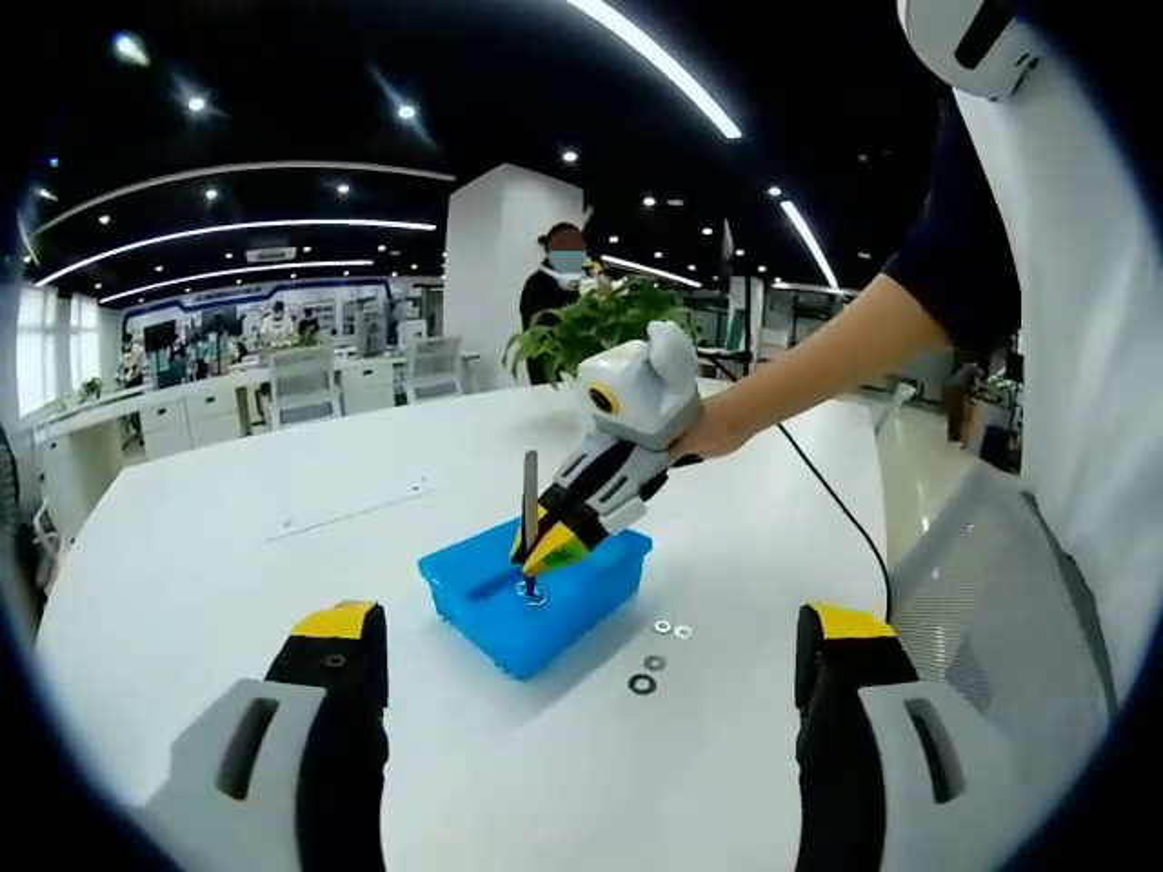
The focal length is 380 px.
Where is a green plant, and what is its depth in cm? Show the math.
Pixel: (611, 317)
Edge pixels: (506, 359), (678, 300)
Apparent size = sqrt((678 - 506)**2 + (359 - 300)**2) = 182 px
Real size ~ 38.6 cm
Depth = focal length * real size / apparent size = 380 * 38.6 / 182 = 80.6 cm
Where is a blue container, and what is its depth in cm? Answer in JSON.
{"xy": [469, 576], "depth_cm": 31.1}
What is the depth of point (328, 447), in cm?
66.7
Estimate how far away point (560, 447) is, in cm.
73.3
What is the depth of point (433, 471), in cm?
58.6
